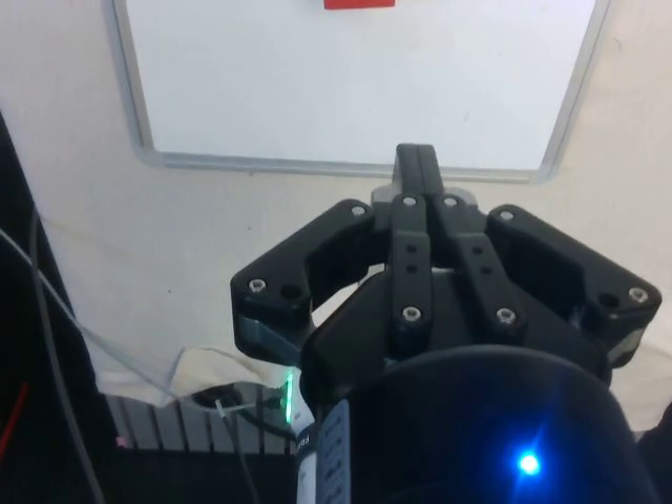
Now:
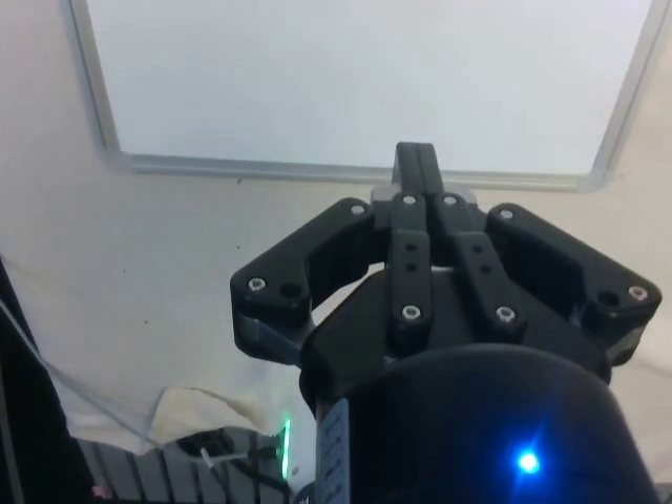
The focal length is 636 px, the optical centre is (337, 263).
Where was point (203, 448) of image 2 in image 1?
[217, 400]
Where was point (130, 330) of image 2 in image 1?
[156, 298]
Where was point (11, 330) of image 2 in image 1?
[52, 299]
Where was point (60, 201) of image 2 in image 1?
[101, 190]
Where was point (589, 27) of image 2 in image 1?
[535, 53]
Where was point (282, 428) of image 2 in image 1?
[286, 382]
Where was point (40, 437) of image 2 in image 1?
[72, 392]
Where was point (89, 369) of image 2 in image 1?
[119, 332]
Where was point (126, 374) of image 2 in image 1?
[151, 336]
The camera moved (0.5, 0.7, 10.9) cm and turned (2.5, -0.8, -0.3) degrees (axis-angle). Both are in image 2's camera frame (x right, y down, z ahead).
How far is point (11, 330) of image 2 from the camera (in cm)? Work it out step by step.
Same point in image 1: (52, 299)
Lens distortion: small
Corrected for the turn = (52, 299) rotated by (-2.5, 0.8, 0.3) degrees = (61, 325)
Disparity in x = 61 − 11 = 50 px
Pixels from centre = 61 − 337 = -276 px
Depth = (focal length × move right − pixels from centre × move ahead) ÷ disparity = (636 × 0.5 − (-276) × 10.9) ÷ 50 = (318 − (-3008.4)) ÷ 50 = 3326.4 ÷ 50 = 66.5 cm
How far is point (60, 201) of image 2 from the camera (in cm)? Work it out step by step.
Same point in image 1: (101, 190)
Lens distortion: small
Corrected for the turn = (101, 190) rotated by (-2.5, 0.8, 0.3) degrees = (112, 217)
Disparity in x = 112 − 60 = 52 px
Pixels from centre = 112 − 337 = -225 px
Depth = (focal length × move right − pixels from centre × move ahead) ÷ disparity = (636 × 0.5 − (-225) × 10.9) ÷ 52 = (318 − (-2452.5)) ÷ 52 = 2770.5 ÷ 52 = 53.3 cm
